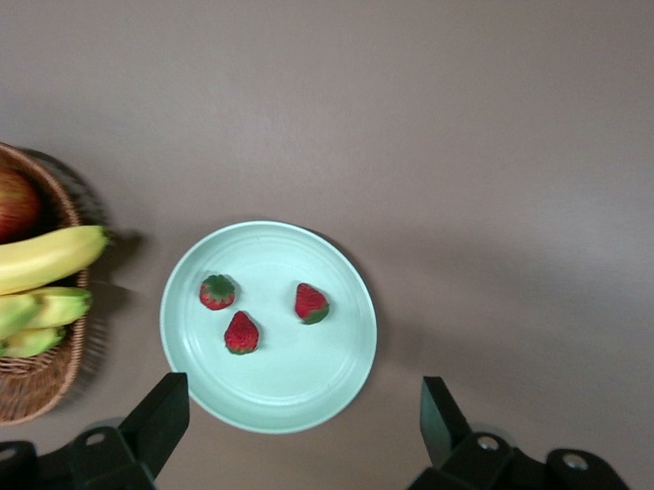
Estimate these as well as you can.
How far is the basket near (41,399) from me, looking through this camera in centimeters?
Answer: 38.9 centimeters
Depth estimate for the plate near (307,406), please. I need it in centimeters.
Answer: 37.2 centimeters
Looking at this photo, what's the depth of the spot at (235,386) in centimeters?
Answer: 38.5 centimeters
